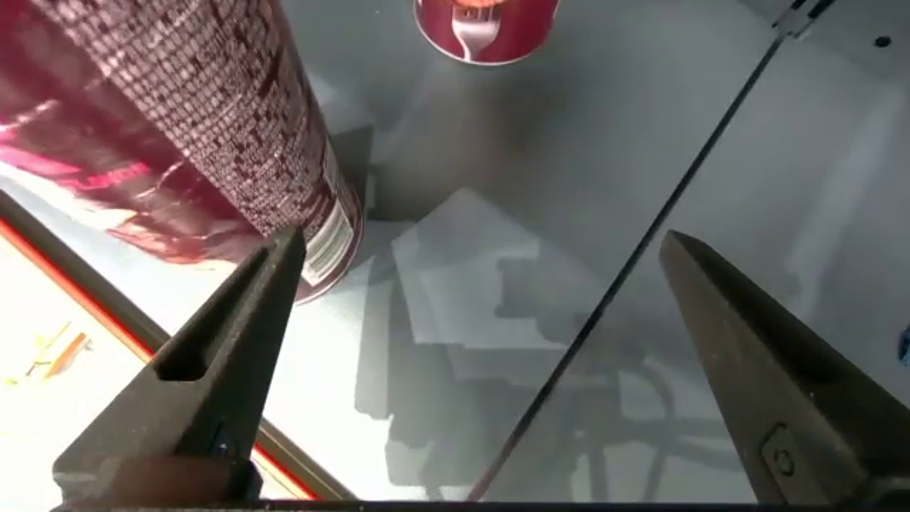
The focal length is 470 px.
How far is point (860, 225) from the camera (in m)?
0.22
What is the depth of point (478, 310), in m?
0.20
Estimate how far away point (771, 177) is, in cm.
22.6
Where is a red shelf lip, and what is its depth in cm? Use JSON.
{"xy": [103, 319], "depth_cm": 18.5}
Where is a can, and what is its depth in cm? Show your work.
Pixel: (488, 33)
Edge pixels: (421, 32), (548, 32)
Size in the image = 548 − 421 = 127 px
Physical size ≈ 6.0 cm
Distance = focal length × physical size / size in the image = 470 × 6.0 / 127 = 22.2 cm
